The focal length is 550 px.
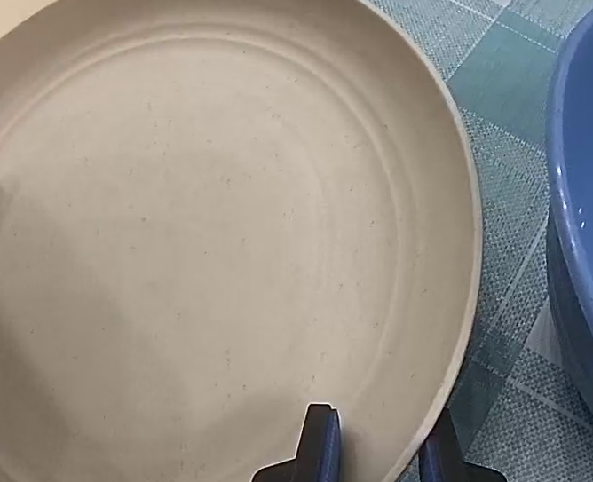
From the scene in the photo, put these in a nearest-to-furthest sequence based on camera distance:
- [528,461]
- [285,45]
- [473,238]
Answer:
[473,238]
[528,461]
[285,45]

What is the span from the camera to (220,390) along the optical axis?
143 mm

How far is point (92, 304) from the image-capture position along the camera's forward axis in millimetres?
157

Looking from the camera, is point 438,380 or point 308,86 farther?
point 308,86

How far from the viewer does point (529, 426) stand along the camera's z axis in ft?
0.500

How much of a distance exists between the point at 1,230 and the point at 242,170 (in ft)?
0.290

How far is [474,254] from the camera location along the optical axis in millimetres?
119

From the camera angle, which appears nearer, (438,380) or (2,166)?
(438,380)

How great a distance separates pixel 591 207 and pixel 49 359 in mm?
170

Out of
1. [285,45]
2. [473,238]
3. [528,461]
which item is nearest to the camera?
[473,238]

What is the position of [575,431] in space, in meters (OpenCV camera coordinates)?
(0.088, 0.061, 0.150)

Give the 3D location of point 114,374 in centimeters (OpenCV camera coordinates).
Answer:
(-5.4, 3.7, 14.9)

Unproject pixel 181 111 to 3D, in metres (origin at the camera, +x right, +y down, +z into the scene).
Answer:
(-0.038, -0.043, 0.174)

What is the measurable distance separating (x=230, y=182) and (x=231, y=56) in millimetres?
47

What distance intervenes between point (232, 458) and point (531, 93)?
0.184 metres

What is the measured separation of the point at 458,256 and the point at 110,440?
108 mm

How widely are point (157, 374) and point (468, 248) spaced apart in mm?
90

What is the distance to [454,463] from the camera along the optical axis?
0.092m

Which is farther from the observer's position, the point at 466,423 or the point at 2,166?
the point at 2,166

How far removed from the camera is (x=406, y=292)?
0.137 meters

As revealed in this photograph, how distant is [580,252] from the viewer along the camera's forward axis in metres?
0.086

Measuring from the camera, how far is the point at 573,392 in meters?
0.155

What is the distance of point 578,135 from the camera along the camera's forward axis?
115 millimetres
